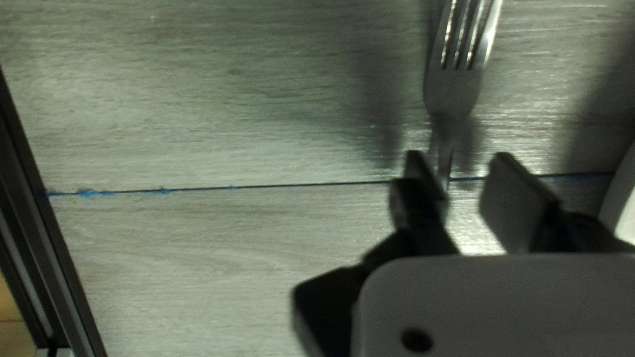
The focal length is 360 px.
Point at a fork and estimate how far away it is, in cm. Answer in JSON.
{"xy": [452, 93], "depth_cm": 15.1}
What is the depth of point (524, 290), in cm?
7.4
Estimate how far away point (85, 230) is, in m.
0.183
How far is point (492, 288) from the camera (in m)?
0.074
